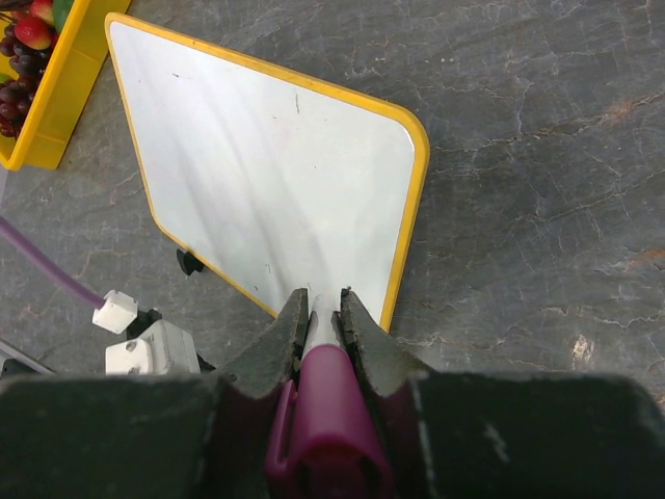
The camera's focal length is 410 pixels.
larger camera distance the surface at column 83, row 334 or the surface at column 649, row 147: The surface at column 83, row 334
camera-to-surface at column 34, row 230 distance: 24.2 in
lens-to-surface at column 354, row 256 distance: 10.0 in
the surface at column 649, row 147 distance from the surface at column 200, row 15: 18.8 in
3D dist the surface at column 632, row 282 to the surface at column 101, row 186: 23.1 in
